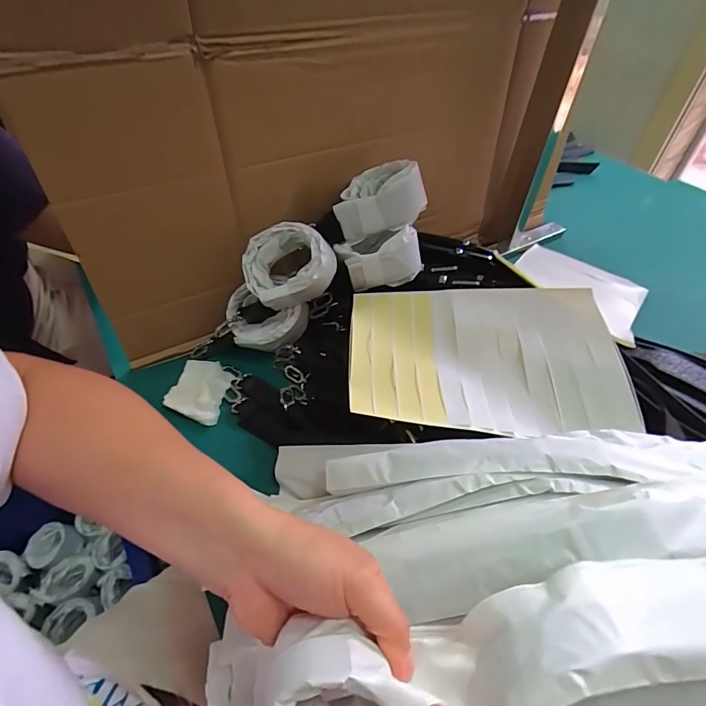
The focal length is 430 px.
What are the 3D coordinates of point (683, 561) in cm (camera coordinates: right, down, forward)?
(19.6, 12.4, 25.3)

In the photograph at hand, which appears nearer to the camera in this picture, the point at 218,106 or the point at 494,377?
the point at 494,377

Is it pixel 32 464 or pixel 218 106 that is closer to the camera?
pixel 32 464

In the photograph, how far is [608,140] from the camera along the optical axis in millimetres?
1531

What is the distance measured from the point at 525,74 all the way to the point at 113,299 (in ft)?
2.021

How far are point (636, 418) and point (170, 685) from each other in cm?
51.2

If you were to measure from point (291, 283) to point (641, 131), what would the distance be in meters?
1.743

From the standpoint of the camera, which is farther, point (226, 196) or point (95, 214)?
point (226, 196)

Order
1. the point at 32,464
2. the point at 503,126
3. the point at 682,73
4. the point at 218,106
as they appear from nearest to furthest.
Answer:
the point at 32,464
the point at 218,106
the point at 503,126
the point at 682,73

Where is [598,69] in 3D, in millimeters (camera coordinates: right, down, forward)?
(712, -824, 1238)

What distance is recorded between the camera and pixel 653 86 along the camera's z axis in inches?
55.25

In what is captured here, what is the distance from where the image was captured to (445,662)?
0.219 m

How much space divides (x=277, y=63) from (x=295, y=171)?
0.107m

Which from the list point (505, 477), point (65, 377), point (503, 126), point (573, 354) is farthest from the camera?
point (503, 126)

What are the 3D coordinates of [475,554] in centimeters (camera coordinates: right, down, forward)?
(8.2, 13.5, 28.6)

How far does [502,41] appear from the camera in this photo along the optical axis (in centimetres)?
53.9

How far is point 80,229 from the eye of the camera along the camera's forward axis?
0.417 meters

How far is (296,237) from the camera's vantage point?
0.469 metres

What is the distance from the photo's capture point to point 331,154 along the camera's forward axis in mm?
499

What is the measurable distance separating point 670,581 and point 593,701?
0.080m

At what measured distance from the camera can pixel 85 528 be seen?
922 millimetres

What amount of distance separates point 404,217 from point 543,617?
426 millimetres

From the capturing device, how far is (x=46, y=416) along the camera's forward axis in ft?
0.925
